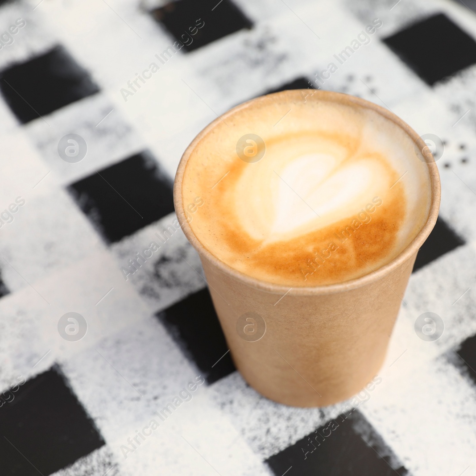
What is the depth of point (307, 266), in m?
0.452
